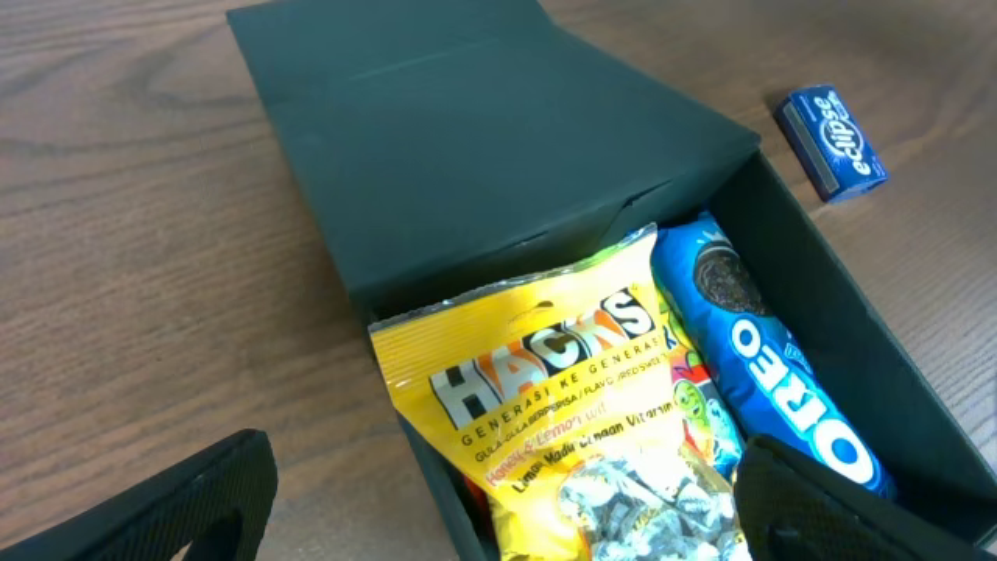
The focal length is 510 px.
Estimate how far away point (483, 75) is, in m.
0.299
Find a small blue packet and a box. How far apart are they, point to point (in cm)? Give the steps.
Small blue packet: at (781, 404), depth ≈ 23.2 cm
Box: at (489, 148), depth ≈ 24.1 cm
Gap in the image plane ≈ 18.0 cm
Depth gap = 24.1 - 23.2 = 0.9 cm
Distance = √(gap in the image plane² + depth gap²) = √(18.0² + 0.9²) = 18.0 cm
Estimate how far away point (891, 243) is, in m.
0.333
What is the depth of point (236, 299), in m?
0.252
